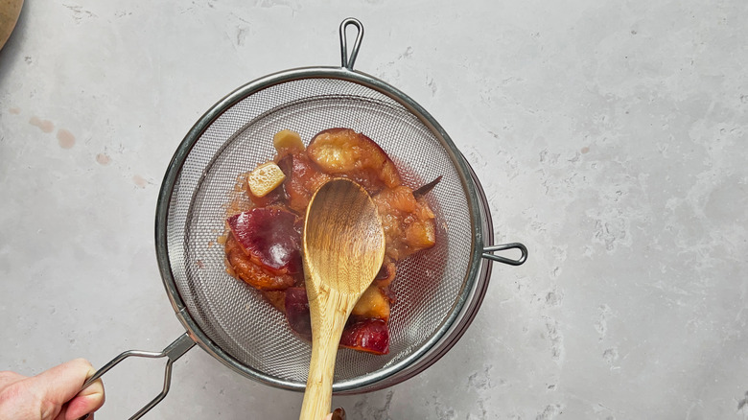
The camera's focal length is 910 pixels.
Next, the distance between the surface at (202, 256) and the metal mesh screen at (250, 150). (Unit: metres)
0.077 m

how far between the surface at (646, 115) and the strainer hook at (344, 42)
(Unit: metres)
0.212 m

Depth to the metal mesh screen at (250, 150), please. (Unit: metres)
0.606 m

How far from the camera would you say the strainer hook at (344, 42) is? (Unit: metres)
0.569 m

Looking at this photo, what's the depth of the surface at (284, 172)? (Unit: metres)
0.582 m

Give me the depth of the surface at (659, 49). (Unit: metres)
0.620 m

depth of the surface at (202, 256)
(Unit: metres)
0.598 m

